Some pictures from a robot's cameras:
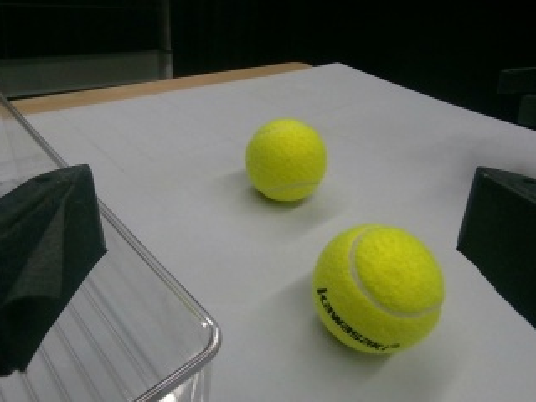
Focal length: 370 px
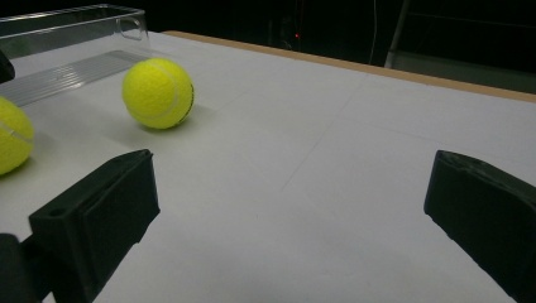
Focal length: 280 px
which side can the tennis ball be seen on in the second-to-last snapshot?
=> right
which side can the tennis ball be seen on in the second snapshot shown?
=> left
